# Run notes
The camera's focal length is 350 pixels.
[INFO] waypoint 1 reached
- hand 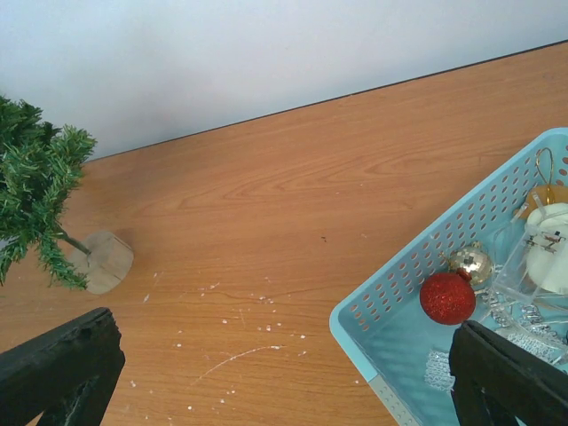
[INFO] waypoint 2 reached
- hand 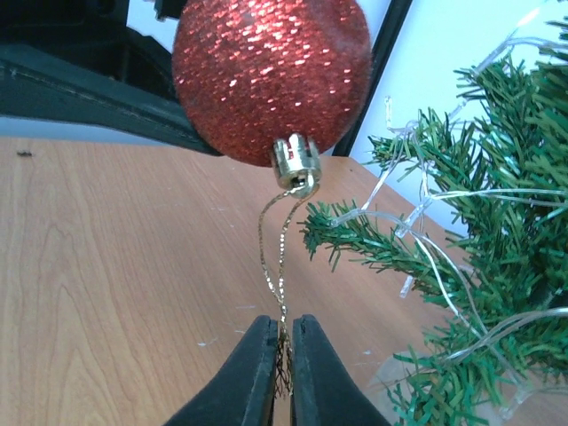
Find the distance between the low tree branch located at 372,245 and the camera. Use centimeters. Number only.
19.9
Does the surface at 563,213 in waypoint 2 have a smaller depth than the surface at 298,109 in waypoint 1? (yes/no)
yes
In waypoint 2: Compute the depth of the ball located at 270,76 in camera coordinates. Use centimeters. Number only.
7.1
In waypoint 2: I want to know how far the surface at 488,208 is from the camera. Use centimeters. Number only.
18.1
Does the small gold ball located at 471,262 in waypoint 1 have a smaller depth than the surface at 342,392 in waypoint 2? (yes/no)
no
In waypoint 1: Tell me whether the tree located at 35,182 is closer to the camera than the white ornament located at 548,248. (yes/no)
no
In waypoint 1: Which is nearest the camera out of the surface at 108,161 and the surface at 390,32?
surface at 390,32
